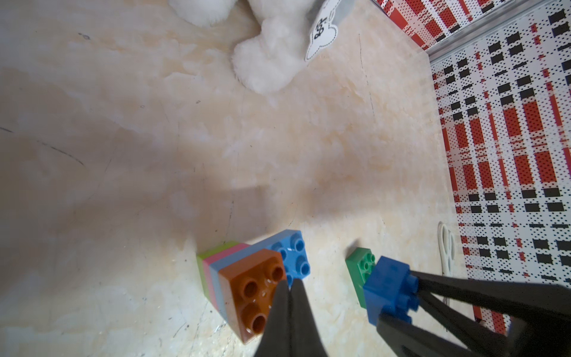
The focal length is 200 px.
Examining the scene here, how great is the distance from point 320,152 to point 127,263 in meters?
0.211

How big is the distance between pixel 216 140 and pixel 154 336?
0.142m

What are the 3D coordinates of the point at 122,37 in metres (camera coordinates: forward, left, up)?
(0.149, 0.124, 0.097)

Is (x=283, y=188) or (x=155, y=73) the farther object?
(x=283, y=188)

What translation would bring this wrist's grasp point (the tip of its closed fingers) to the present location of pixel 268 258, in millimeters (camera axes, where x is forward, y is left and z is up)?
(14, 11, 9)

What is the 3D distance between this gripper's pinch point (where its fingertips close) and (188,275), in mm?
98

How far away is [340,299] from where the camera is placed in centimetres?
24.3

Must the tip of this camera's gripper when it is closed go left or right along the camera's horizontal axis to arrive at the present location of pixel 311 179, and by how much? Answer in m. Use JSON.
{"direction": "right", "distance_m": 0.028}

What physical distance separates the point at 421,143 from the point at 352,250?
0.336 meters

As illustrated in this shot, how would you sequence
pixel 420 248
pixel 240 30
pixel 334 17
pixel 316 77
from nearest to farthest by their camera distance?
pixel 334 17 → pixel 240 30 → pixel 316 77 → pixel 420 248

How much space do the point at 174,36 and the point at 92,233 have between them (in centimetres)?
15.5

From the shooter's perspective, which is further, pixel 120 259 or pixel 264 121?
pixel 264 121

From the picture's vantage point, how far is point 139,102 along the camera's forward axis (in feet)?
0.492

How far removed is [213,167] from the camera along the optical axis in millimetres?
176

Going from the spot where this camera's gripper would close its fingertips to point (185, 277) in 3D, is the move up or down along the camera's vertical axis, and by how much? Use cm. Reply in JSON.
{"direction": "down", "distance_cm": 2.1}

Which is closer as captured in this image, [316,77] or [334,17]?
[334,17]

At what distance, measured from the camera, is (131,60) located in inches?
5.93

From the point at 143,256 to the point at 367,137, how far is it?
0.318 meters

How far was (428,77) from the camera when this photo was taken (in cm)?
55.1

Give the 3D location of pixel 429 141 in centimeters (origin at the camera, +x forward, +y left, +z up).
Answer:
(48.9, -34.3, 8.0)

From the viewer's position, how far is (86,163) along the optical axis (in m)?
0.129

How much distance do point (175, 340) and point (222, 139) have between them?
149 millimetres

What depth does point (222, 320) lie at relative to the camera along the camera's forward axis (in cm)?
16.3

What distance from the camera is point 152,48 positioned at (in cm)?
16.0

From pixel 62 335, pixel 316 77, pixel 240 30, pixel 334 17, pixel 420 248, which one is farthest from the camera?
pixel 420 248

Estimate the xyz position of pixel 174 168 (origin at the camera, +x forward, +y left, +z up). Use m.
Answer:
(0.157, 0.090, 0.006)

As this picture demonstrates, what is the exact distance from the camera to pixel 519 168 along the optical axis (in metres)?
0.499
